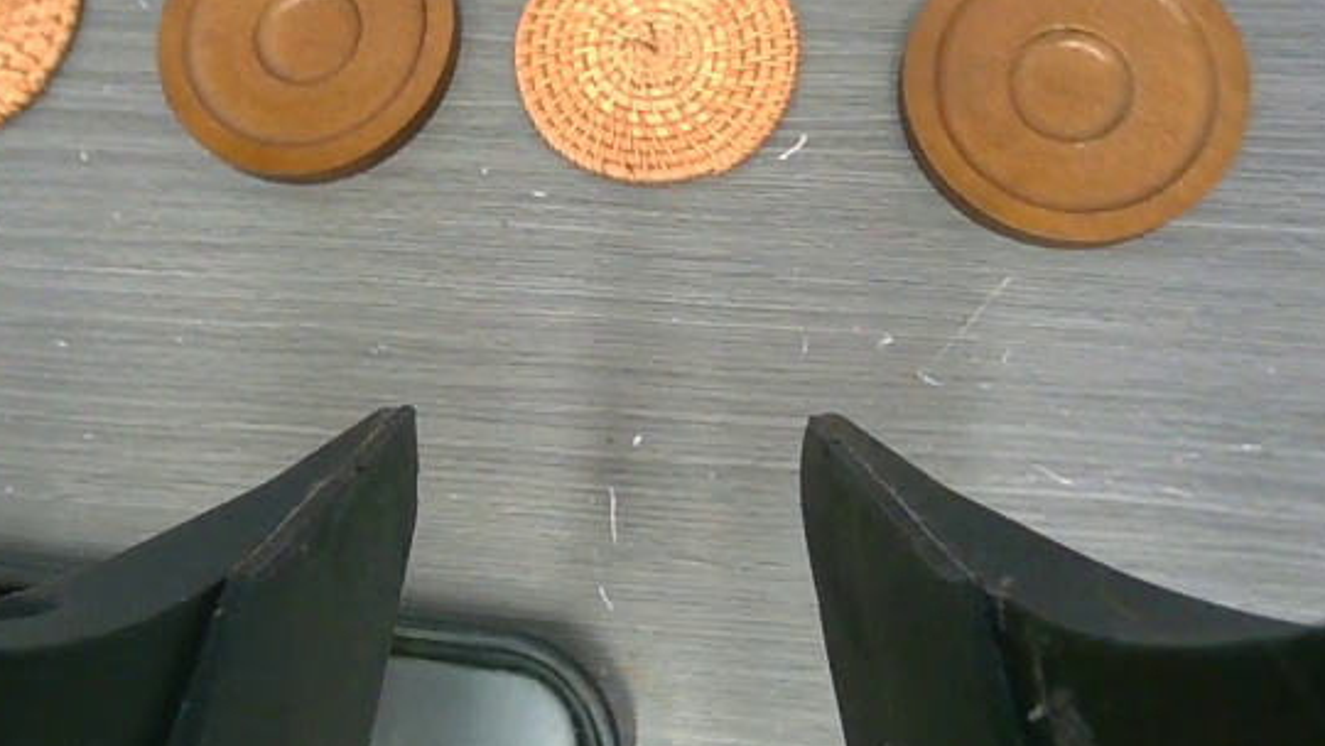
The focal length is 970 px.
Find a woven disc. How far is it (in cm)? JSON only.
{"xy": [658, 38], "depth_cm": 33.5}
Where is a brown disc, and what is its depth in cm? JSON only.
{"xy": [1078, 72], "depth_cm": 31.7}
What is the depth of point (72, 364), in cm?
33.9
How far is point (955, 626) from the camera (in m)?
0.081
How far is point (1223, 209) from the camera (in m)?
0.310
